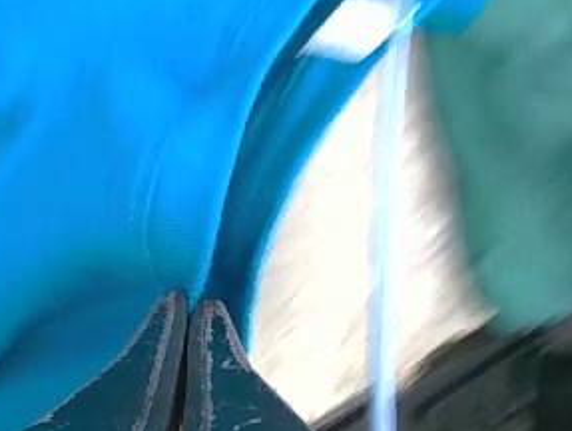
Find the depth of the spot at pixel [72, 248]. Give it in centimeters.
That's 22.7 centimeters.
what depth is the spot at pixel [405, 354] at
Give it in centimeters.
It's 40.0 centimeters away.
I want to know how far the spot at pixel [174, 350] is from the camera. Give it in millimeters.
Approximately 112 millimeters.
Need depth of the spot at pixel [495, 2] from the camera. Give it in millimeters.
Roughly 419 millimeters.
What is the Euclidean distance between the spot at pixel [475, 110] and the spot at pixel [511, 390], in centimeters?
I'd say 15.2 centimeters.
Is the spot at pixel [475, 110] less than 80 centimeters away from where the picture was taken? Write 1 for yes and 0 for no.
1
